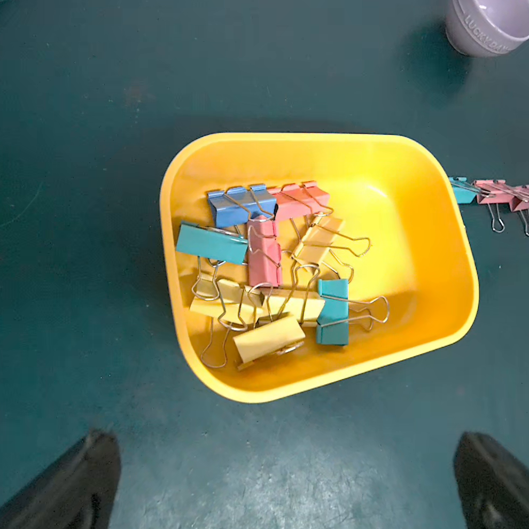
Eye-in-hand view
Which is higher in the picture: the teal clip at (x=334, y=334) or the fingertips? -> the teal clip at (x=334, y=334)
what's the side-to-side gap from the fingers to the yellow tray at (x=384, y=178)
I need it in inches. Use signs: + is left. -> -3.6
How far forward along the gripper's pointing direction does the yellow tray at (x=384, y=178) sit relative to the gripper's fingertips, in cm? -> 27.1
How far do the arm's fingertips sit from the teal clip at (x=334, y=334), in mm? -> 199
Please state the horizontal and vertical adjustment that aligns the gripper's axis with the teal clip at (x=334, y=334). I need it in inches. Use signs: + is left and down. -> -1.5, 3.9
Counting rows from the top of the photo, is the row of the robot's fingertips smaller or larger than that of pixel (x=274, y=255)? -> larger
